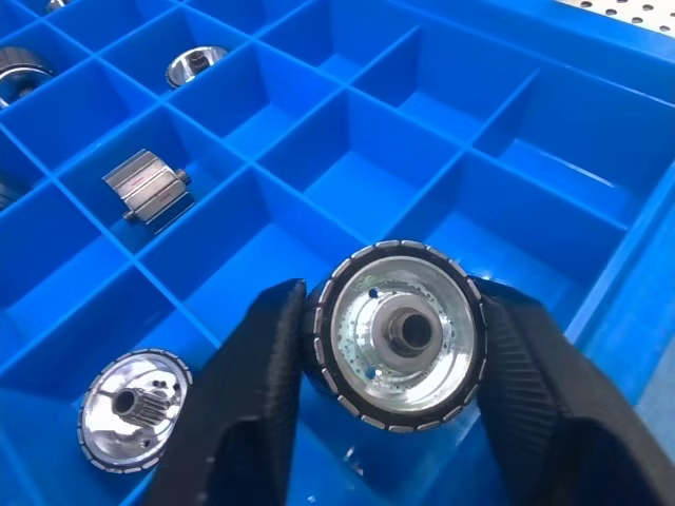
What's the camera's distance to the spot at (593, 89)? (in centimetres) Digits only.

14.5

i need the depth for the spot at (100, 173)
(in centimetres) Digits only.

16.4

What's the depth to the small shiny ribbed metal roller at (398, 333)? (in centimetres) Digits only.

8.3

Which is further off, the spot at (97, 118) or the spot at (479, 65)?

spot at (97, 118)

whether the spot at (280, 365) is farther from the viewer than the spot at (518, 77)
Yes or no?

no

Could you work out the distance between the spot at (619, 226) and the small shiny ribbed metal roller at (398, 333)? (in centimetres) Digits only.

8.2

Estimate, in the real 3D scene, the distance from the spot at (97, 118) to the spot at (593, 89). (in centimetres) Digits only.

21.8

